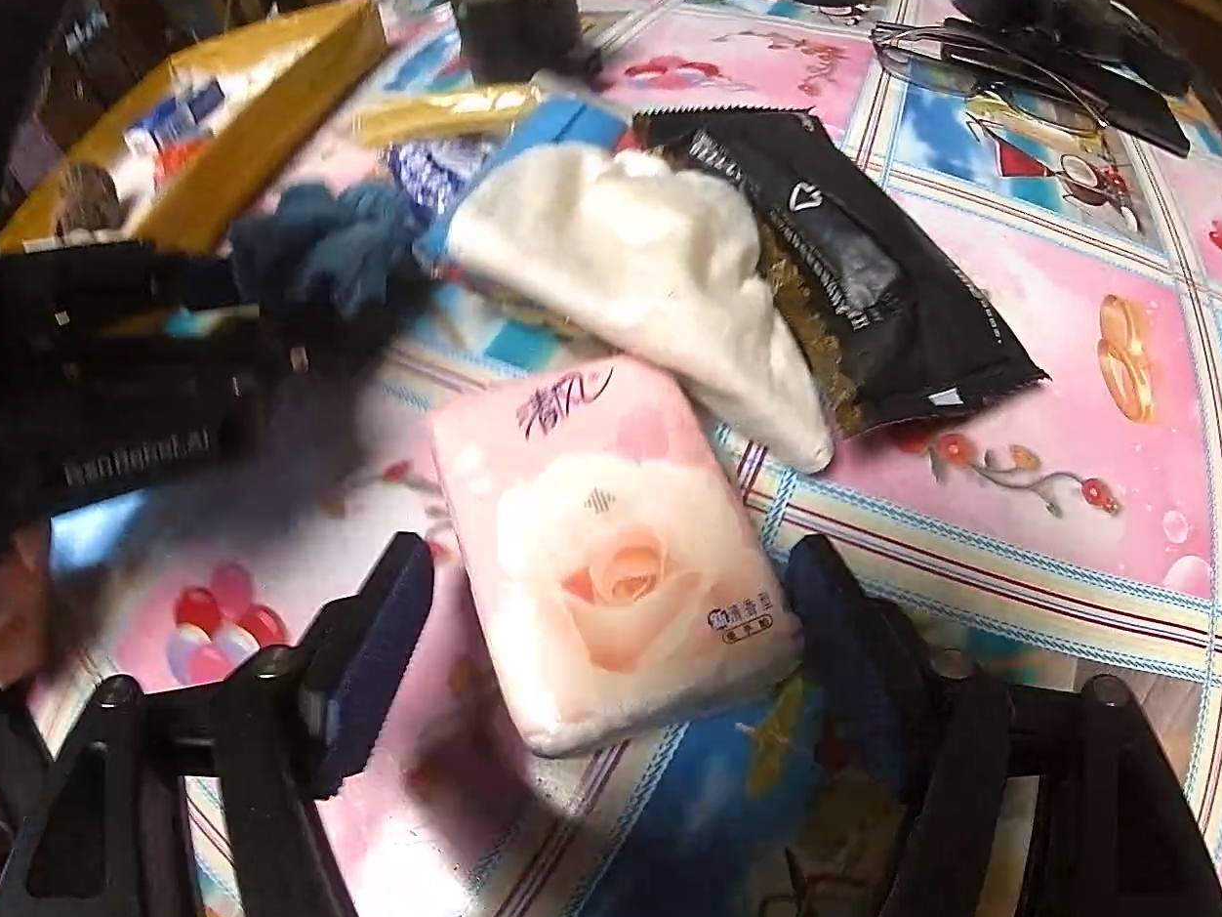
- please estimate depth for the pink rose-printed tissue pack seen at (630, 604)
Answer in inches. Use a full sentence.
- The camera is separated from the pink rose-printed tissue pack seen at (630, 604) by 4.1 in.
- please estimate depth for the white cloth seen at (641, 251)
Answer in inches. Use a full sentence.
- The camera is separated from the white cloth seen at (641, 251) by 5.2 in.
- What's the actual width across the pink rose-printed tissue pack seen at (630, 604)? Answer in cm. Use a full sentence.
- The true width of the pink rose-printed tissue pack seen at (630, 604) is 5.5 cm.
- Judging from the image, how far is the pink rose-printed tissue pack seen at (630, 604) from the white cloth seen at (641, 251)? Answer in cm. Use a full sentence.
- The estimated distance from the white cloth seen at (641, 251) to the pink rose-printed tissue pack seen at (630, 604) is 7.6 cm.
